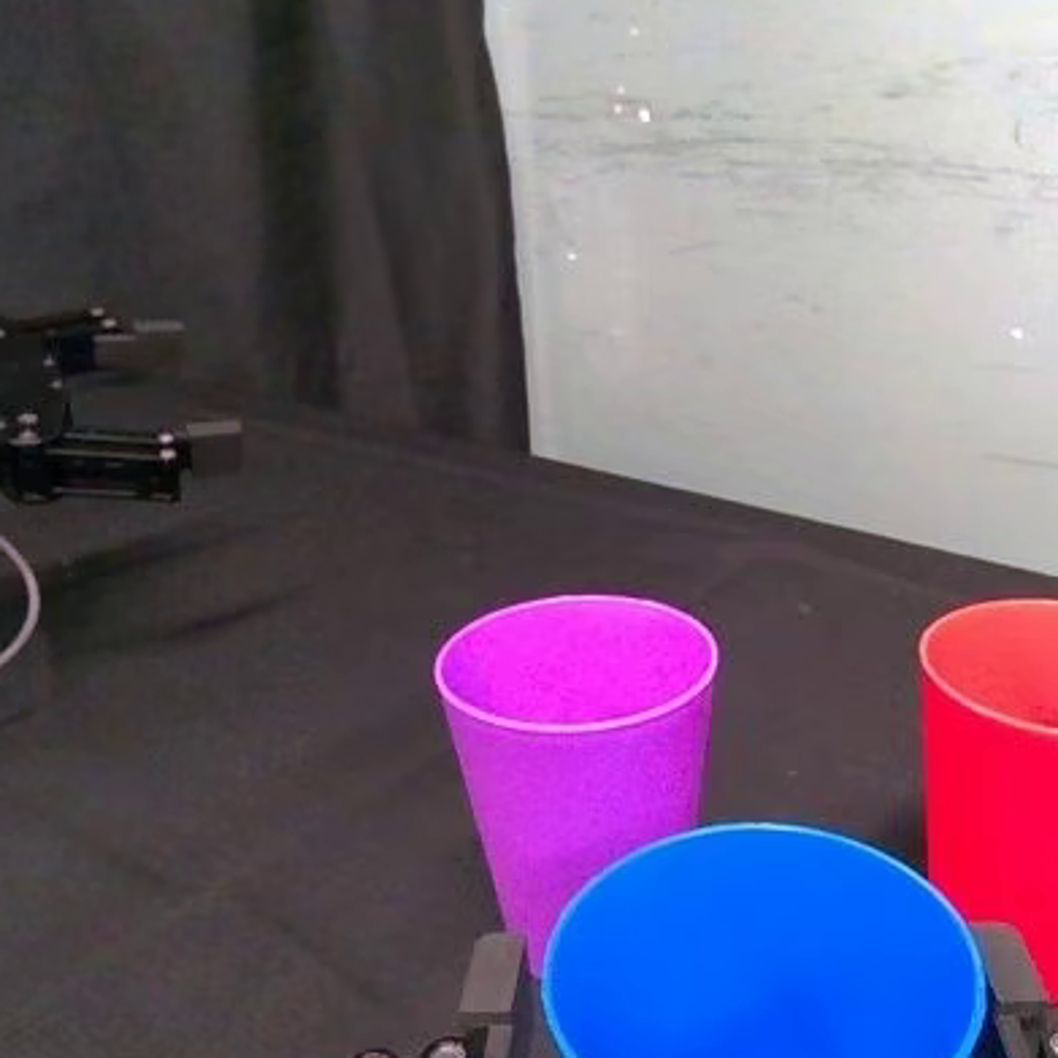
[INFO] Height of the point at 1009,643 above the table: 7cm
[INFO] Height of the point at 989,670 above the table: 7cm
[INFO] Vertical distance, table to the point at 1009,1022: 8cm
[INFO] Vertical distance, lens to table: 20cm
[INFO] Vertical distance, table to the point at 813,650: 0cm
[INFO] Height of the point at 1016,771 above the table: 7cm
